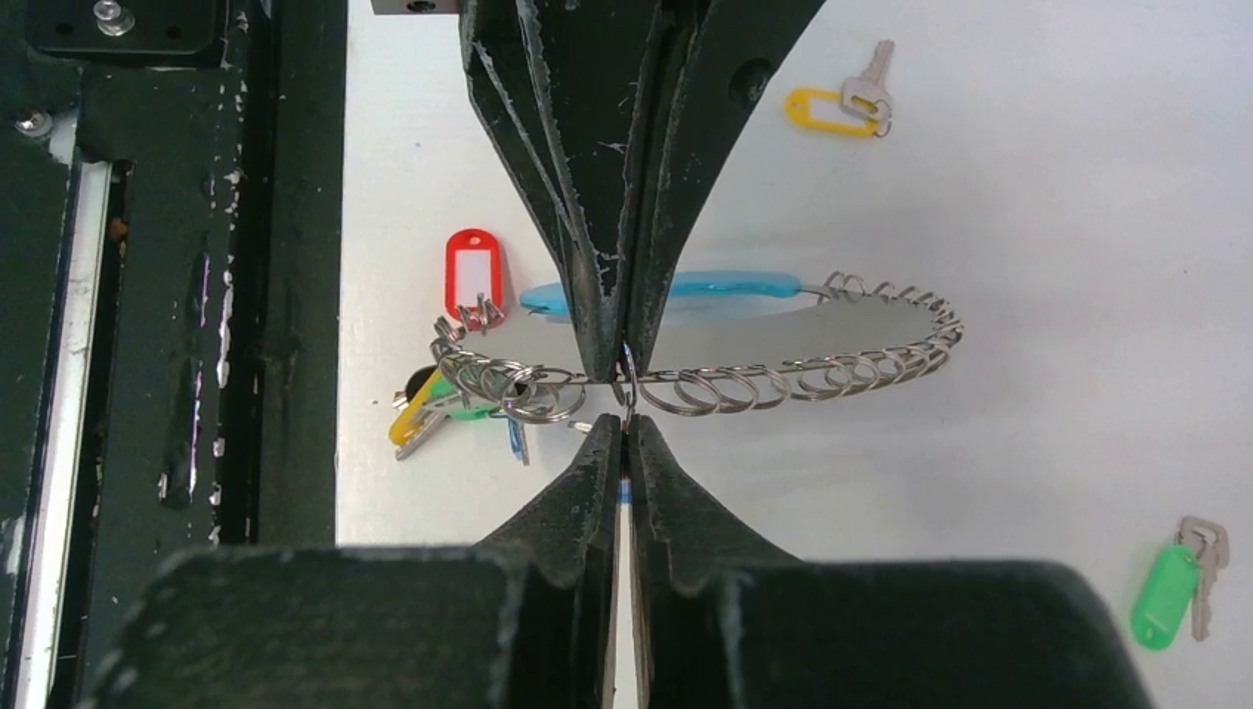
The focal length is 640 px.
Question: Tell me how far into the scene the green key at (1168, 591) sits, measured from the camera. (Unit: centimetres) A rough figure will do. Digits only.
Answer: 27

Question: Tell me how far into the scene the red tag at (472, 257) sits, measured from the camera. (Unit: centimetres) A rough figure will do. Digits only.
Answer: 27

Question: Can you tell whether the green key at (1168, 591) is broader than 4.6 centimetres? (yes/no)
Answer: no

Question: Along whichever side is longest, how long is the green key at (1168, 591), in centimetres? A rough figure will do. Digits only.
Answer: 5

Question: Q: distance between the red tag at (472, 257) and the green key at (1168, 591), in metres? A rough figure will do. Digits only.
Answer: 0.33

